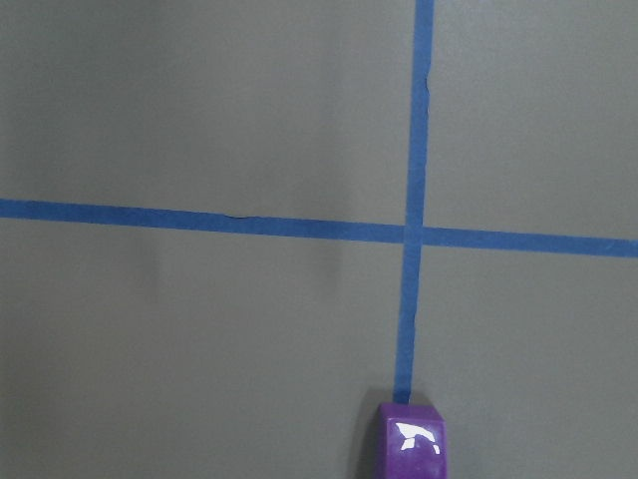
The point at x=254, y=56 closer than 0.6 meters to the lens?
Answer:
Yes.
how about the point at x=381, y=363, is it farther than 0.62 meters from the camera
Answer:
No.
What depth does the camera see the point at x=171, y=441 at?
Answer:
Roughly 0.258 meters.
Please give distance of the point at x=4, y=463 from the point at x=225, y=241.
Answer:
Roughly 0.174 meters.
